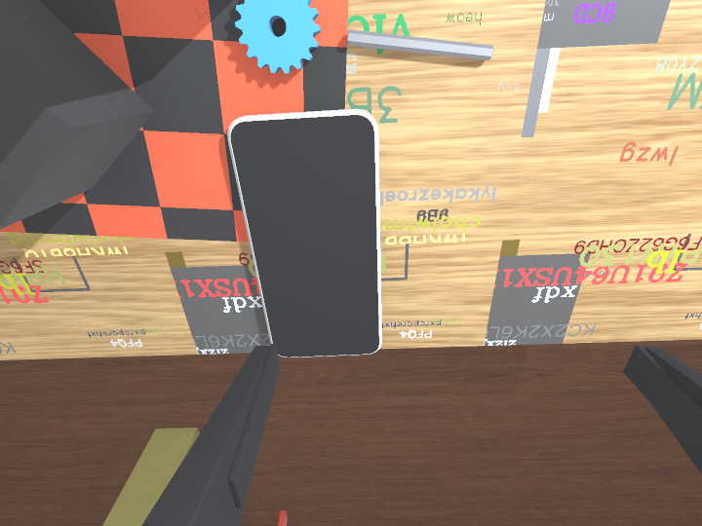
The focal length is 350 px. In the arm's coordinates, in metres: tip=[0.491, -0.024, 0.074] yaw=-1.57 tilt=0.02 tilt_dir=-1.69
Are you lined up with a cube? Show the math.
Cube: at (56, 112)
Where the gripper would land: (400, 212)
Gap right in the picture: about -0.124 m
Gap up in the picture: about 0.057 m
Picture right, in the arm's axes = (cos(yaw), sin(yaw)) = (cos(-1.57), sin(-1.57)) = (0.001, -1.000)
Picture up, in the arm's axes = (-sin(yaw), cos(yaw)) = (1.000, 0.001)
Move = gap right * picture right + gap up * picture up = -0.124 * (0.001, -1.000) + 0.057 * (1.000, 0.001) = (0.057, 0.124) m
New position = tip + move = (0.491, -0.024) + (0.057, 0.124) = (0.548, 0.100) m
Length of the move = sqrt(0.057^2 + 0.124^2) = 0.136 m
Lined up (within 0.02 m)? 0.136 >= 0.02, so no
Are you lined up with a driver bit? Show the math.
Driver bit: at (419, 45)
Where the gripper would land: (400, 212)
Gap right in the picture: about 0.003 m
Gap up in the picture: about 0.077 m
Picture right, in the arm's axes = (cos(yaw), sin(yaw)) = (cos(-1.57), sin(-1.57)) = (0.001, -1.000)
Picture up, in the arm's axes = (-sin(yaw), cos(yaw)) = (1.000, 0.001)
Move = gap right * picture right + gap up * picture up = 0.003 * (0.001, -1.000) + 0.077 * (1.000, 0.001) = (0.077, -0.003) m
New position = tip + move = (0.491, -0.024) + (0.077, -0.003) = (0.568, -0.027) m
Length of the move = sqrt(0.077^2 + (-0.003)^2) = 0.077 m
Lined up (within 0.02 m)? 0.077 >= 0.02, so no
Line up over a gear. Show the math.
Gear: at (282, 46)
Where the gripper would land: (400, 212)
Gap right in the picture: about -0.055 m
Gap up in the picture: about 0.078 m
Picture right, in the arm's axes = (cos(yaw), sin(yaw)) = (cos(-1.57), sin(-1.57)) = (0.001, -1.000)
Picture up, in the arm's axes = (-sin(yaw), cos(yaw)) = (1.000, 0.001)
Move = gap right * picture right + gap up * picture up = -0.055 * (0.001, -1.000) + 0.078 * (1.000, 0.001) = (0.078, 0.055) m
New position = tip + move = (0.491, -0.024) + (0.078, 0.055) = (0.569, 0.031) m
Length of the move = sqrt(0.078^2 + 0.055^2) = 0.095 m
Lined up to begin with (within 0.02 m)? 0.095 >= 0.02, so no
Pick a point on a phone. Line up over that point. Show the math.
Phone: at (313, 227)
Where the gripper would land: (400, 212)
Gap right in the picture: about -0.047 m
Gap up in the picture: about -0.005 m
Picture right, in the arm's axes = (cos(yaw), sin(yaw)) = (cos(-1.57), sin(-1.57)) = (0.001, -1.000)
Picture up, in the arm's axes = (-sin(yaw), cos(yaw)) = (1.000, 0.001)
Move = gap right * picture right + gap up * picture up = -0.047 * (0.001, -1.000) + (-0.005) * (1.000, 0.001) = (-0.005, 0.047) m
New position = tip + move = (0.491, -0.024) + (-0.005, 0.047) = (0.486, 0.023) m
Length of the move = sqrt((-0.005)^2 + 0.047^2) = 0.047 m
Lined up to begin with (within 0.02 m)? 0.047 >= 0.02, so no
